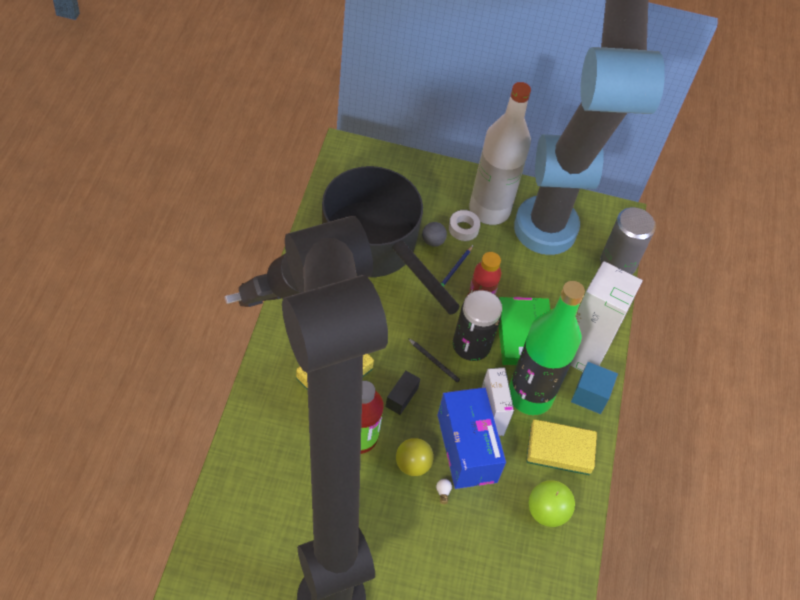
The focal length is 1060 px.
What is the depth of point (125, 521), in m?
2.442
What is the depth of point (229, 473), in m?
1.588
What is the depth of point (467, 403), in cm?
160.9
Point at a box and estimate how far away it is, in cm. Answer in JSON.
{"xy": [471, 438], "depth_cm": 157.7}
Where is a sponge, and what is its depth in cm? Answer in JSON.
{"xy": [561, 447], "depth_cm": 163.7}
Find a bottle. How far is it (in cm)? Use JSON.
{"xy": [547, 354], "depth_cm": 154.2}
